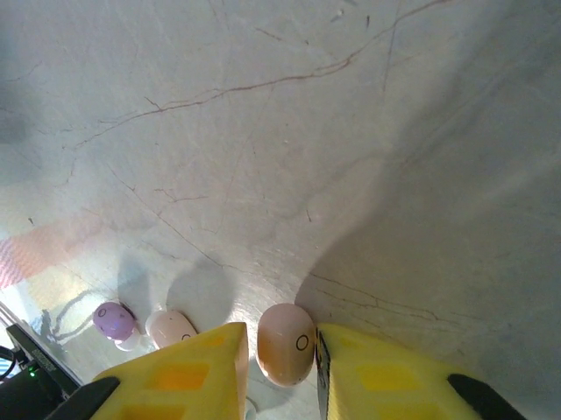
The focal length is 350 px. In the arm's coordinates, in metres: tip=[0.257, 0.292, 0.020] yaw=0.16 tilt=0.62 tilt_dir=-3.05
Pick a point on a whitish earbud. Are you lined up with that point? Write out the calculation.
Whitish earbud: at (171, 327)
Going straight down, the gripper lands at: (281, 340)
Offset right in the image ≈ -0.056 m
Offset up in the image ≈ -0.025 m (as if seen from straight overhead; perspective puts the point's pixel above the landing spot)
Image right, in the arm's axes = (cos(yaw), sin(yaw)) = (cos(0.16), sin(0.16)) = (0.987, 0.159)
Image up, in the arm's axes = (-sin(yaw), cos(yaw)) = (-0.159, 0.987)
Move = offset right · image right + offset up · image up = -0.056 · (0.987, 0.159) + (-0.025) · (-0.159, 0.987) = (-0.051, -0.034) m
New position = tip + move = (0.257, 0.292) + (-0.051, -0.034) = (0.206, 0.258) m
Length of the move = √((-0.051)² + (-0.034)²) = 0.061 m
Lined up (within 0.02 m)? 0.061 ≥ 0.02, so no
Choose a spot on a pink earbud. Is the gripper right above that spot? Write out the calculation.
Pink earbud: at (286, 344)
Going straight down, the gripper lands at: (281, 340)
Offset right in the image ≈ 0.004 m
Offset up in the image ≈ 0.004 m
Image right, in the arm's axes = (cos(yaw), sin(yaw)) = (cos(0.16), sin(0.16)) = (0.987, 0.159)
Image up, in the arm's axes = (-sin(yaw), cos(yaw)) = (-0.159, 0.987)
Move = offset right · image right + offset up · image up = 0.004 · (0.987, 0.159) + 0.004 · (-0.159, 0.987) = (0.003, 0.005) m
New position = tip + move = (0.257, 0.292) + (0.003, 0.005) = (0.260, 0.297) m
Length of the move = √(0.003² + 0.005²) = 0.006 m
Lined up (within 0.02 m)? 0.006 < 0.02, so yes
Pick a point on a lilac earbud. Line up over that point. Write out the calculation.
Lilac earbud: at (114, 318)
Going straight down, the gripper lands at: (281, 340)
Offset right in the image ≈ -0.102 m
Offset up in the image ≈ -0.044 m (as if seen from straight overhead; perspective puts the point's pixel above the landing spot)
Image right, in the arm's axes = (cos(yaw), sin(yaw)) = (cos(0.16), sin(0.16)) = (0.987, 0.159)
Image up, in the arm's axes = (-sin(yaw), cos(yaw)) = (-0.159, 0.987)
Move = offset right · image right + offset up · image up = -0.102 · (0.987, 0.159) + (-0.044) · (-0.159, 0.987) = (-0.094, -0.060) m
New position = tip + move = (0.257, 0.292) + (-0.094, -0.060) = (0.163, 0.232) m
Length of the move = √((-0.094)² + (-0.060)²) = 0.112 m
Lined up before the move (within 0.02 m)? 0.112 ≥ 0.02, so no
